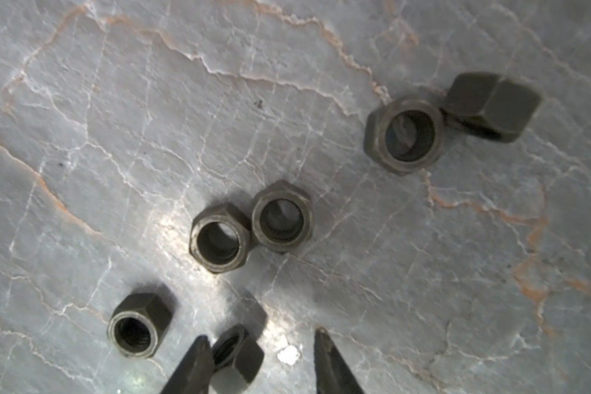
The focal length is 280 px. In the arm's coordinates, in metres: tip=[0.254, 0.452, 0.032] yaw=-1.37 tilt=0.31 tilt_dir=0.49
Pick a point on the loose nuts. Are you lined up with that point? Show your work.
Loose nuts: pixel (219, 239)
Where the gripper would land: (271, 323)
Error right in the image ≈ -0.021 m
Error up in the image ≈ 0.034 m
Image right, in the arm's axes = (cos(yaw), sin(yaw)) = (cos(-1.37), sin(-1.37)) = (0.199, -0.980)
Image up, in the arm's axes = (-sin(yaw), cos(yaw)) = (0.980, 0.199)
Move = error right * image right + error up * image up = -0.021 * (0.199, -0.980) + 0.034 * (0.980, 0.199) = (0.029, 0.027) m
Target = tip + move = (0.254, 0.452) + (0.029, 0.027) = (0.283, 0.479) m
Length of the move = sqrt(0.029^2 + 0.027^2) = 0.040 m
Lined up (within 0.02 m)? 0.040 >= 0.02, so no
